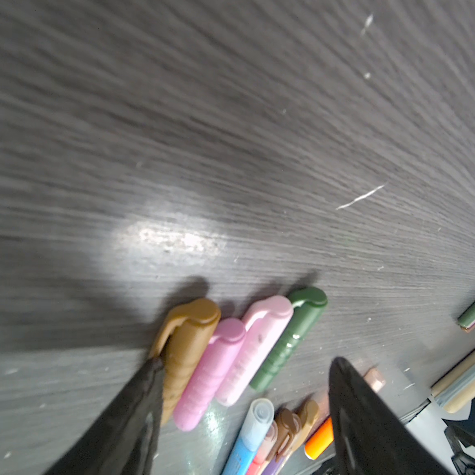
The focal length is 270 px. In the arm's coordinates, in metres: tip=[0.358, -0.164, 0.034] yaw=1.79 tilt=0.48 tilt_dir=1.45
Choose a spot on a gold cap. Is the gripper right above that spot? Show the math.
Gold cap: at (185, 346)
Going straight down, the gripper lands at: (226, 345)
Gap right in the image ~ -0.015 m
Gap up in the image ~ 0.011 m
Image right, in the arm's axes = (cos(yaw), sin(yaw)) = (cos(1.79), sin(1.79)) = (-0.217, 0.976)
Image up, in the arm's axes = (-sin(yaw), cos(yaw)) = (-0.976, -0.217)
Move = gap right * image right + gap up * image up = -0.015 * (-0.217, 0.976) + 0.011 * (-0.976, -0.217) = (-0.007, -0.017) m
Goal = tip + move = (0.358, -0.164) + (-0.007, -0.017) = (0.351, -0.181) m
Length of the move = sqrt((-0.007)**2 + (-0.017)**2) = 0.018 m
Lined up (within 0.02 m)? 0.018 < 0.02, so yes
